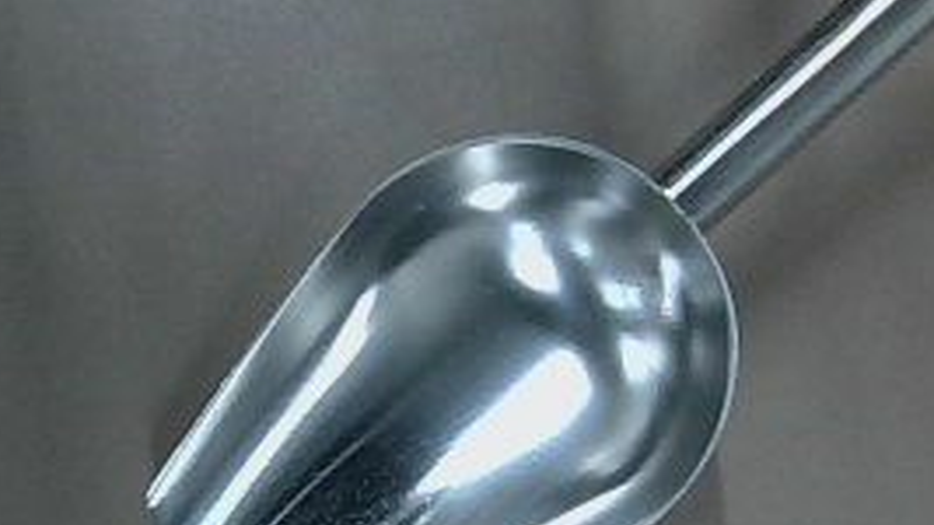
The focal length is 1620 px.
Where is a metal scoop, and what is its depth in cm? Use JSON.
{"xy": [484, 386], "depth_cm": 37.3}
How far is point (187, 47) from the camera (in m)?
0.410
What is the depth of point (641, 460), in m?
0.365
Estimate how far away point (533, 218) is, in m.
0.365
